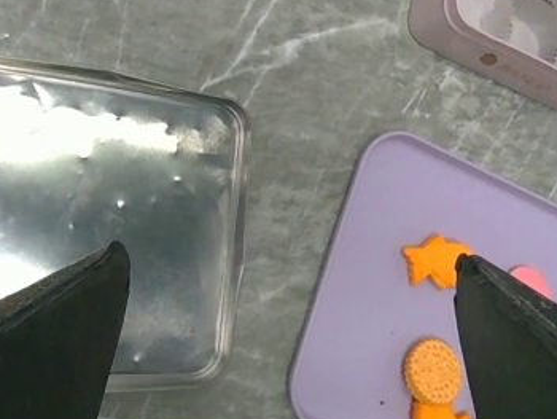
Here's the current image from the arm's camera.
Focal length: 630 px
Q1. Quick one, camera's view: which side of the tin lid is closer to the gripper, left or right?
A1. right

Q2. If the gripper must move toward the tin lid, should it shift left or right in this view?
A2. left

